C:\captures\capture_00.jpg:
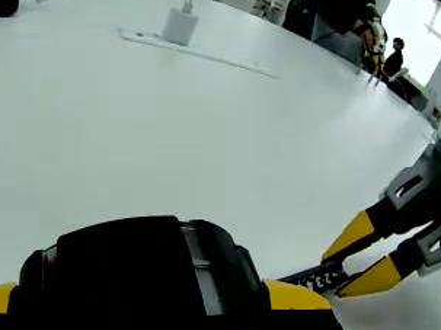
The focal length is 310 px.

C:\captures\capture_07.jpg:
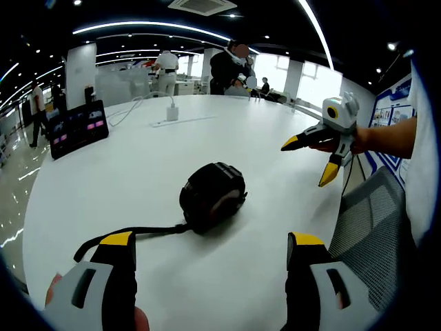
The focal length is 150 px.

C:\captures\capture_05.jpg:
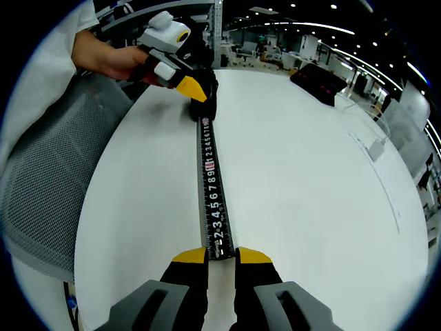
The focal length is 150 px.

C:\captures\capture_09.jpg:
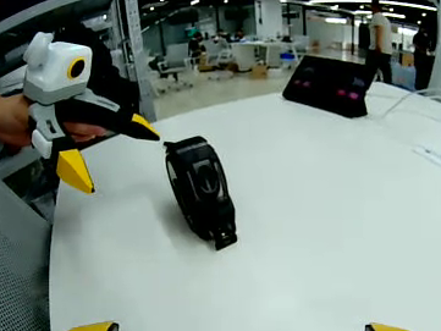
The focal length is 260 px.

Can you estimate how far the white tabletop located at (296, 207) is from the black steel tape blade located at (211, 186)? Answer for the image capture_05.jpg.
0.102 m
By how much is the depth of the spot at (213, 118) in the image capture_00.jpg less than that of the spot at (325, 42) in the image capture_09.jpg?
4.516 m
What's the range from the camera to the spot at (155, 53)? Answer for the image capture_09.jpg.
5.112 m
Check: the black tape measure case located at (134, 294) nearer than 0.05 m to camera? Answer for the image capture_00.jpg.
no
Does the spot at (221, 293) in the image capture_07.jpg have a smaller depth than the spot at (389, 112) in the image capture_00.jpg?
yes
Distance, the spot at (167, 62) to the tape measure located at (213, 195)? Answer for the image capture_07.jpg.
2.844 m
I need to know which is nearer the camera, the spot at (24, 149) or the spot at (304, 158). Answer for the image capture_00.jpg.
the spot at (24, 149)
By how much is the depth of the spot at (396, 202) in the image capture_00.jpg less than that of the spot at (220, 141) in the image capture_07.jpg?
0.222 m
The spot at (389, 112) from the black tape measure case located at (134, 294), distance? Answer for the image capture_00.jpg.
1.104 m
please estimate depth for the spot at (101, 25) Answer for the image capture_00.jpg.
0.416 m
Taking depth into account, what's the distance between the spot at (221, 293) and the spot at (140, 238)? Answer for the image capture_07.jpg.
0.125 m
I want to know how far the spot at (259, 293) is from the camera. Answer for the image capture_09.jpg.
0.188 m
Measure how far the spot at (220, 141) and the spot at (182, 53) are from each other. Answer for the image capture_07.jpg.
7.388 m
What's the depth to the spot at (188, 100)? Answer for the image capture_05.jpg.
0.306 m
